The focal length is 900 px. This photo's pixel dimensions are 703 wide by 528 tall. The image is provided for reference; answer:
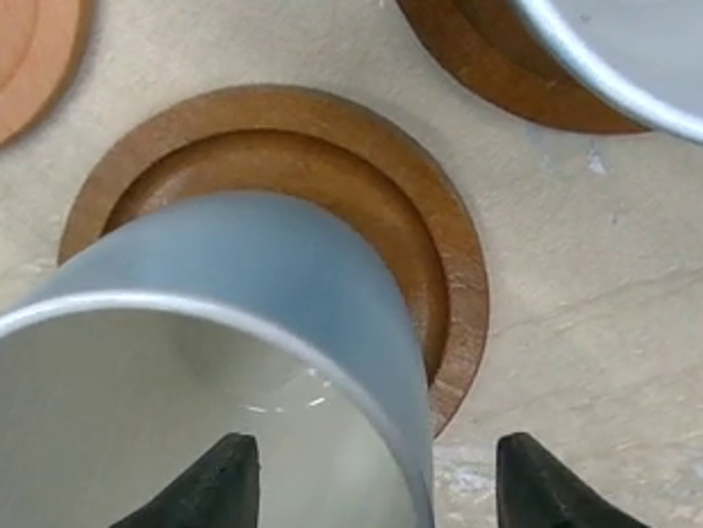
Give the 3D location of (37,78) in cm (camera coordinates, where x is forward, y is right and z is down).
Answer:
(21.8, -7.4, -4.3)

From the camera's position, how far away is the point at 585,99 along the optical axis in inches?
8.07

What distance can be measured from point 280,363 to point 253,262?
0.322 ft

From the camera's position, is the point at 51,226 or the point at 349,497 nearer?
the point at 349,497

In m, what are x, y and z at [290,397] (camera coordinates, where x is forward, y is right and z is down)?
(0.233, -0.016, 0.035)

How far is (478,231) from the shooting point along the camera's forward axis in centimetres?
22.7

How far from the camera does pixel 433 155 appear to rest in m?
0.223

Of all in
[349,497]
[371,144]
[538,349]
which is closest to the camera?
[349,497]

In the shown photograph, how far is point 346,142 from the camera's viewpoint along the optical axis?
0.213m

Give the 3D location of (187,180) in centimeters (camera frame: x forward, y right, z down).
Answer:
(22.1, -3.9, -2.0)

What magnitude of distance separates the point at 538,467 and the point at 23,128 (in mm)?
159

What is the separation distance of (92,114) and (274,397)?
0.275 feet

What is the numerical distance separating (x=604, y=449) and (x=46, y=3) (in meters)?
0.181

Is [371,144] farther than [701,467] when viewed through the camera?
No

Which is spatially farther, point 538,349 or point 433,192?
point 538,349

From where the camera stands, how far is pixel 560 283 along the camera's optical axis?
0.230 meters

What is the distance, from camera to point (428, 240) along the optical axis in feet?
0.723

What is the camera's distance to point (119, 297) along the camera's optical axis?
0.392 ft

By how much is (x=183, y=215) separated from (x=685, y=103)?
91 millimetres

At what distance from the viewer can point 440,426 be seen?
9.23 inches

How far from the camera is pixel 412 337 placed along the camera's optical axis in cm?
17.3

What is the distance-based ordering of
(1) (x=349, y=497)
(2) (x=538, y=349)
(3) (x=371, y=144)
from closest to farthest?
(1) (x=349, y=497)
(3) (x=371, y=144)
(2) (x=538, y=349)

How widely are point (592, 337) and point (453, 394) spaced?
0.040m
